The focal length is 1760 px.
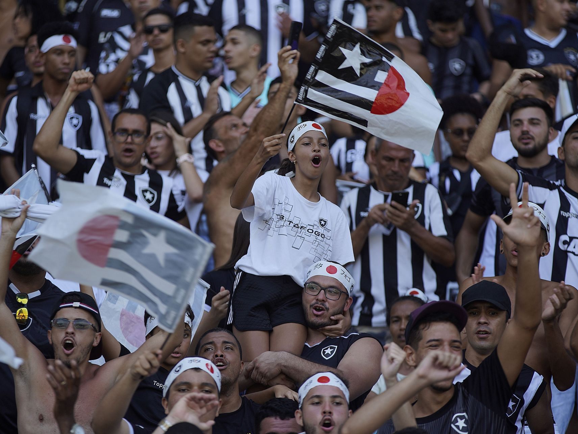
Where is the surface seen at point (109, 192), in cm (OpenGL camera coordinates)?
(-95, 13, -926)

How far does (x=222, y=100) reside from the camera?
60.3 ft

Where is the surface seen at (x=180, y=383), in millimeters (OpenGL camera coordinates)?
(-642, -989, -10429)

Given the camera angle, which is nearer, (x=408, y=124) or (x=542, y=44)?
(x=408, y=124)

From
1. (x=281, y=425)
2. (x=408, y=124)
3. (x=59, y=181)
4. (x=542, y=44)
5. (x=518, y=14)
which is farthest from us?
(x=518, y=14)

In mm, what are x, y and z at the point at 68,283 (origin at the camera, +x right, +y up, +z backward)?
(-1728, -520, -13779)

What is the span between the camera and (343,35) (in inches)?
525

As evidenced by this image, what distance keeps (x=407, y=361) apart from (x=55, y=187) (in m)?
6.58

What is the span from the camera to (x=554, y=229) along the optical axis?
44.8 ft

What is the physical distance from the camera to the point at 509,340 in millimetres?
9877

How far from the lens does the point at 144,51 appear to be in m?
20.4

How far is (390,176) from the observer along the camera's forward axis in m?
15.4

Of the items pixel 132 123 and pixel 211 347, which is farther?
pixel 132 123

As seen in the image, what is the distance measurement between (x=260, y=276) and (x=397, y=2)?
8604 millimetres

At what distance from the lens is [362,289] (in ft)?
49.7

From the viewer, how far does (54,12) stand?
20527mm

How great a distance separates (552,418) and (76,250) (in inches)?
139

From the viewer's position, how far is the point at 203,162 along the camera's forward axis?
17280mm

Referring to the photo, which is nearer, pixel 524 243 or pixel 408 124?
pixel 524 243

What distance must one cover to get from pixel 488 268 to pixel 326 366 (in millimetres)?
4305

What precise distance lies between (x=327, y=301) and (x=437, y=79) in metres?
8.30

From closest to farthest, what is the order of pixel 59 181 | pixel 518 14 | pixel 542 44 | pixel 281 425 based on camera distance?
pixel 59 181
pixel 281 425
pixel 542 44
pixel 518 14

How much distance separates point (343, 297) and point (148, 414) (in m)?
1.76
